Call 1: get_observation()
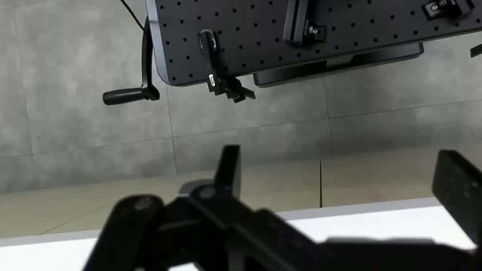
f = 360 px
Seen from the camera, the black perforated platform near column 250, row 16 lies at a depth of 0.597 meters.
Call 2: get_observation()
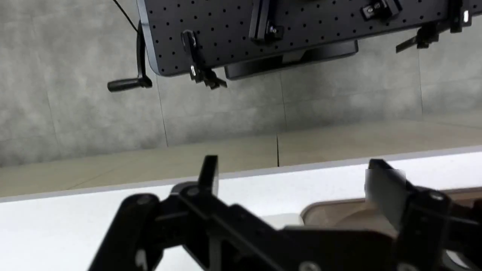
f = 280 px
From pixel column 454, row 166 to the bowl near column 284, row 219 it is 0.274 meters.
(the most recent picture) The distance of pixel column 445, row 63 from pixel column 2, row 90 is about 2.204 meters.
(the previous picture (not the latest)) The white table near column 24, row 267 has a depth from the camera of 0.554 meters.
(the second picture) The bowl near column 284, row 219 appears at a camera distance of 0.461 meters.
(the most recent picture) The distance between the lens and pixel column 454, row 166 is 0.425 meters.
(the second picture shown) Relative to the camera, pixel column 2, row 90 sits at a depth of 1.491 meters.
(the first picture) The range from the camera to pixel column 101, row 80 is 1.495 meters.
